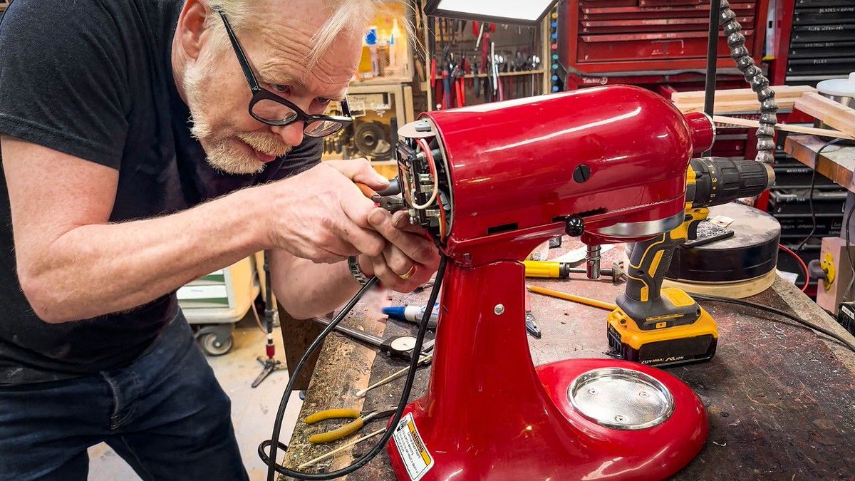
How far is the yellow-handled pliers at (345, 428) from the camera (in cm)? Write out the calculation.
Opposite edges: (307, 424), (393, 407)
Real span across the line of sight ≈ 13.8 cm
Span in the image = √((393 − 307)² + (424 − 407)²) = 88 px
Focal length ≈ 620 px
Distance = focal length × real span ÷ span in the image = 620 × 13.8 ÷ 88 = 97.2 cm
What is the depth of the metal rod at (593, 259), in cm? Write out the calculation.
Opposite edges: (594, 244), (593, 279)
Real span across the line of sight ≈ 5.5 cm
Span in the image = √((594 − 593)² + (279 − 244)²) = 35 px
Distance = focal length × real span ÷ span in the image = 620 × 5.5 ÷ 35 = 97.4 cm
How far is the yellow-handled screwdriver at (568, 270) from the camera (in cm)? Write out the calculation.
Opposite edges: (525, 269), (624, 273)
Real span across the line of sight ≈ 22.6 cm
Span in the image = √((624 − 525)² + (273 − 269)²) = 99 px
Distance = focal length × real span ÷ span in the image = 620 × 22.6 ÷ 99 = 141.5 cm
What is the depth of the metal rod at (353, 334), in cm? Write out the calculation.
Opposite edges: (314, 318), (382, 344)
Real span across the line of sight ≈ 14.3 cm
Span in the image = √((382 − 314)² + (344 − 318)²) = 73 px
Distance = focal length × real span ÷ span in the image = 620 × 14.3 ÷ 73 = 121.5 cm
